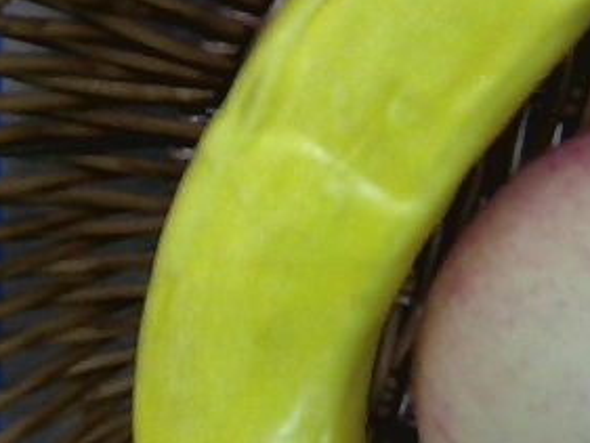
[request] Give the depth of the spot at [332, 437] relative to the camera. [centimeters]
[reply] Approximately 11.8 cm.
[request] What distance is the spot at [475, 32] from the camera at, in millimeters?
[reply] Estimated at 100 mm.
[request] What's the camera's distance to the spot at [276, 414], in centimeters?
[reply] Maybe 11.5 cm.
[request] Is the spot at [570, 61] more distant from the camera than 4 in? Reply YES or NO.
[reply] YES
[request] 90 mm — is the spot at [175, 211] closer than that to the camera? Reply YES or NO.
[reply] NO
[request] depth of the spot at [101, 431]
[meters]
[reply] 0.164 m.
